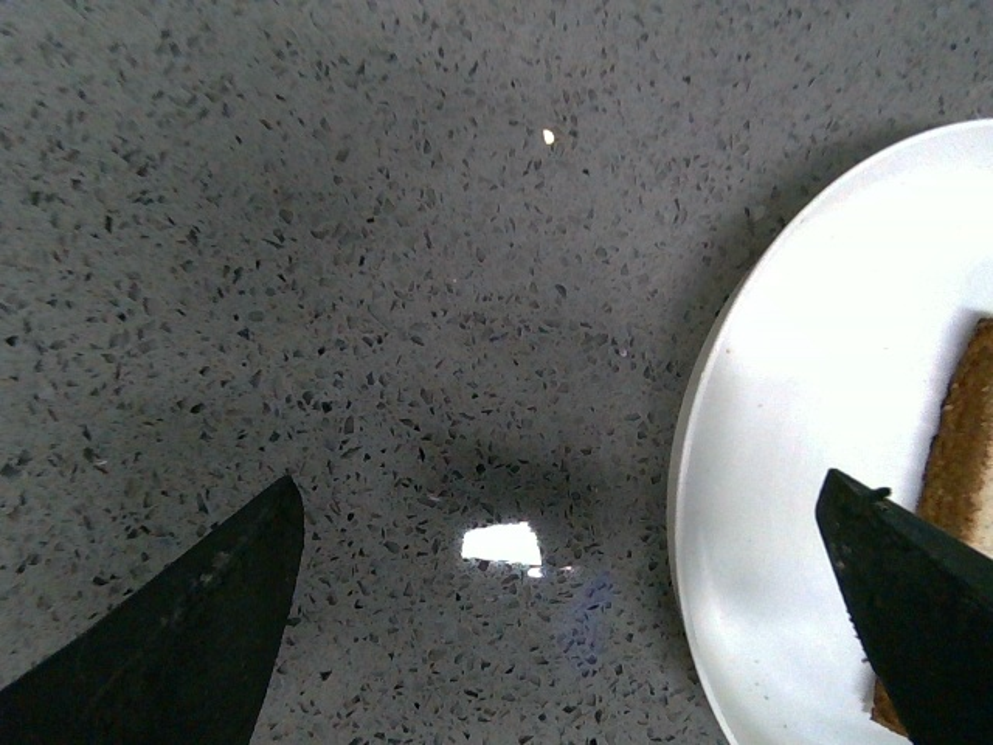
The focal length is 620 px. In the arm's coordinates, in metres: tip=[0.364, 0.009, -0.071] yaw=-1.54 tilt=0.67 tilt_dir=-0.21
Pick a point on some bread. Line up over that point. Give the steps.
Bread: at (956, 497)
Going straight down, the gripper lands at: (510, 484)
Offset right in the image ≈ 0.113 m
Offset up in the image ≈ -0.002 m
Image right, in the arm's axes = (cos(yaw), sin(yaw)) = (cos(-1.54), sin(-1.54)) = (0.031, -1.000)
Image up, in the arm's axes = (-sin(yaw), cos(yaw)) = (1.000, 0.031)
Move = offset right × image right + offset up × image up = 0.113 × (0.031, -1.000) + (-0.002) × (1.000, 0.031) = (0.002, -0.113) m
New position = tip + move = (0.364, 0.009) + (0.002, -0.113) = (0.366, -0.104) m
Length of the move = √(0.002² + (-0.113)²) = 0.113 m
Lined up already (within 0.02 m)? 0.113 ≥ 0.02, so no
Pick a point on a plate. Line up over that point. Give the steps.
Plate: at (829, 357)
Going straight down, the gripper lands at: (510, 484)
Offset right in the image ≈ 0.081 m
Offset up in the image ≈ 0.032 m
Image right, in the arm's axes = (cos(yaw), sin(yaw)) = (cos(-1.54), sin(-1.54)) = (0.031, -1.000)
Image up, in the arm's axes = (-sin(yaw), cos(yaw)) = (1.000, 0.031)
Move = offset right × image right + offset up × image up = 0.081 × (0.031, -1.000) + 0.032 × (1.000, 0.031) = (0.035, -0.080) m
New position = tip + move = (0.364, 0.009) + (0.035, -0.080) = (0.399, -0.071) m
Length of the move = √(0.035² + (-0.080)²) = 0.087 m
Lined up already (within 0.02 m)? 0.087 ≥ 0.02, so no
